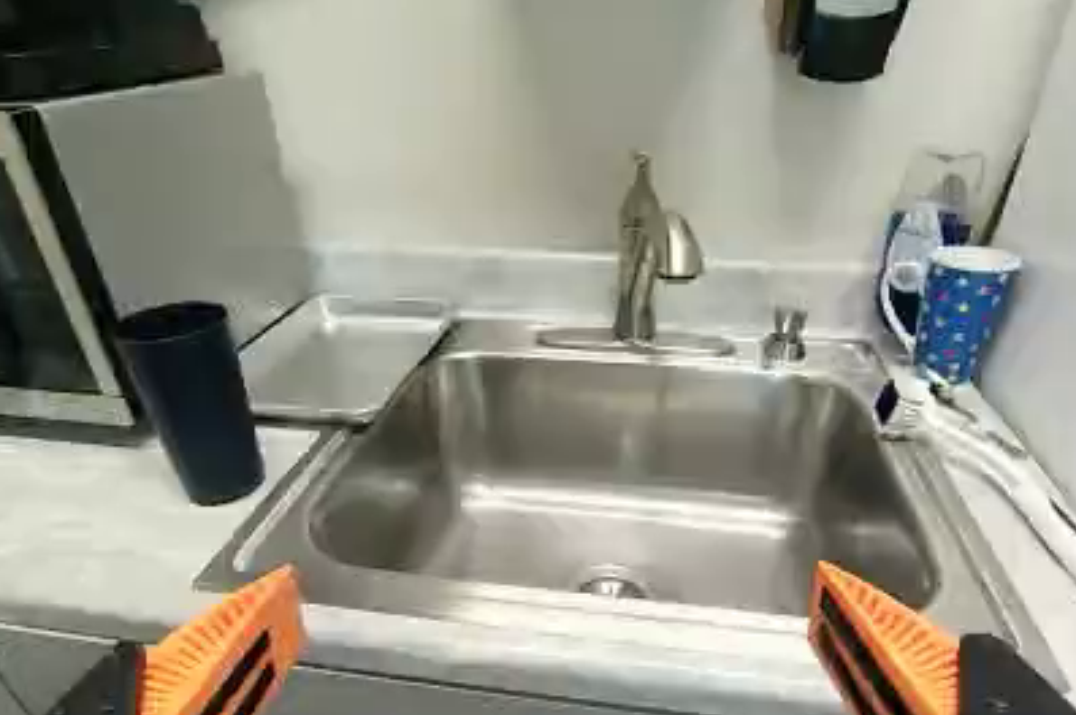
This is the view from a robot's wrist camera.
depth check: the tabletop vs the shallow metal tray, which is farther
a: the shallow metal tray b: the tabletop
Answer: a
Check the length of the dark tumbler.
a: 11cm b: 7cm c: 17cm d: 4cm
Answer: c
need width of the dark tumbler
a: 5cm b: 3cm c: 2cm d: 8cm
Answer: d
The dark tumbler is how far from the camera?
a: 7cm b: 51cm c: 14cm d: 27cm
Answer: b
